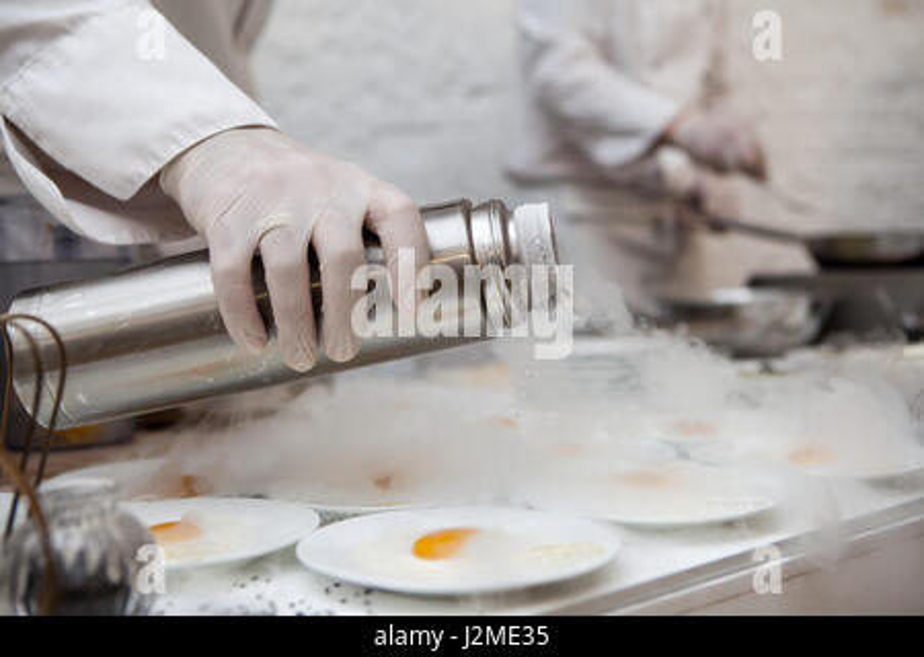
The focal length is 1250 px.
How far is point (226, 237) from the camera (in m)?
0.708
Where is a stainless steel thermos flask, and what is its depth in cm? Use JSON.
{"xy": [191, 341], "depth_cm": 75.0}
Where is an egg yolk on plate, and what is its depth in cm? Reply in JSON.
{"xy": [442, 543], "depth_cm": 67.6}
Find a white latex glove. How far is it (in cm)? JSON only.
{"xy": [284, 228], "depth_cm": 69.9}
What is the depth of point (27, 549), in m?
0.576
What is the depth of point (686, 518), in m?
0.702
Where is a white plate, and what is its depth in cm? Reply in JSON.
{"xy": [473, 561], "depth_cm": 65.2}
